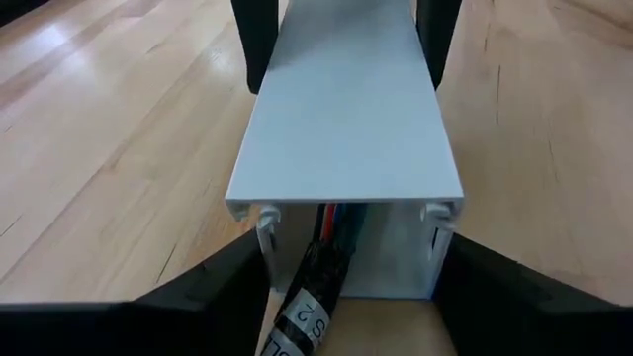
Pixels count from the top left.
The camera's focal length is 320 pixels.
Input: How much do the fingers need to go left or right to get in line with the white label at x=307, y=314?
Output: Left 0.013m
